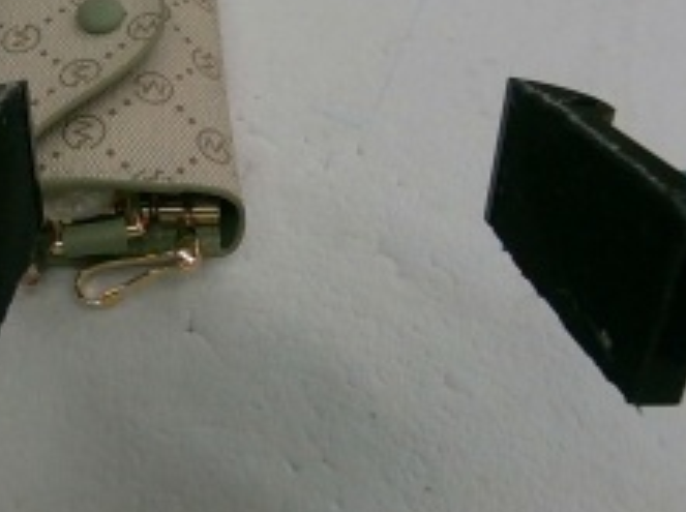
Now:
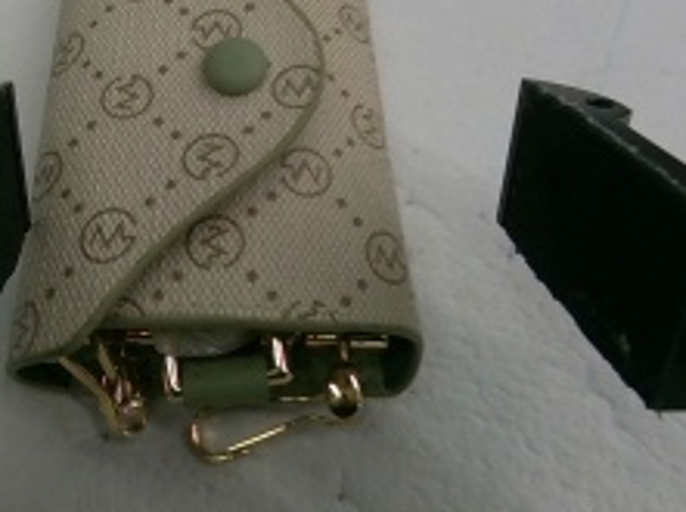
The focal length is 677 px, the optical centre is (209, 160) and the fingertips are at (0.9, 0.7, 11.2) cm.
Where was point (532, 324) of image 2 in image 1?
[340, 210]
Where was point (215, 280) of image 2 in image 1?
[83, 156]
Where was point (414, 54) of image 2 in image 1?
[258, 30]
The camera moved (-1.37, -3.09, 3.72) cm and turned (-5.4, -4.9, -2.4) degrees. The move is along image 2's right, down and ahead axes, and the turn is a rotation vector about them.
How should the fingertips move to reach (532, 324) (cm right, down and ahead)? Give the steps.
In image 1: (340, 210)
Lens distortion: small
With the camera's turn undone = (340, 210) rotated by (5.4, 4.9, 2.4) degrees = (400, 153)
Shift in y = 153 − 324 = -171 px
Pixels from centre = 153 − 160 = -7 px
Depth = (focal length × move down − pixels from centre × move ahead) ÷ shift = (677 × (-3.09) − (-7) × 3.72) ÷ (-171) = (-2091.93 − (-26.04)) ÷ (-171) = -2065.89 ÷ (-171) = 12.1 cm
Right of the camera = (x − centre x) × depth ÷ focal length = (532 − 209) × 12.1 ÷ 677 = 5.8 cm
Down from the camera = (y − centre y) × depth ÷ focal length = (324 − 160) × 12.1 ÷ 677 = 2.9 cm
Offset = (right, down, depth) − fingertips = (5.8, 2.9, 12.1) − (0.9, 0.7, 11.2) = (4.9, 2.2, 0.9) cm
Is that point where the fingertips would close? no
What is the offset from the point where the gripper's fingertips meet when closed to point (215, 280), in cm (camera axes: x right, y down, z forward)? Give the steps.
In image 1: (83, 156)
Lens distortion: small
With the camera's turn undone = (83, 156) rotated by (5.4, 4.9, 2.4) degrees = (143, 88)
Shift in y = 88 − 280 = -192 px
Pixels from centre = 88 − 160 = -72 px
Depth = (focal length × move down − pixels from centre × move ahead) ÷ shift = (677 × (-3.09) − (-72) × 3.72) ÷ (-192) = (-2091.93 − (-267.84)) ÷ (-192) = -1824.09 ÷ (-192) = 9.5 cm
Right of the camera = (x − centre x) × depth ÷ focal length = (215 − 209) × 9.5 ÷ 677 = 0.1 cm
Down from the camera = (y − centre y) × depth ÷ focal length = (280 − 160) × 9.5 ÷ 677 = 1.7 cm
Offset = (right, down, depth) − fingertips = (0.1, 1.7, 9.5) − (0.9, 0.7, 11.2) = (-0.8, 1.0, -1.7) cm
Is that point where the fingertips would close? yes
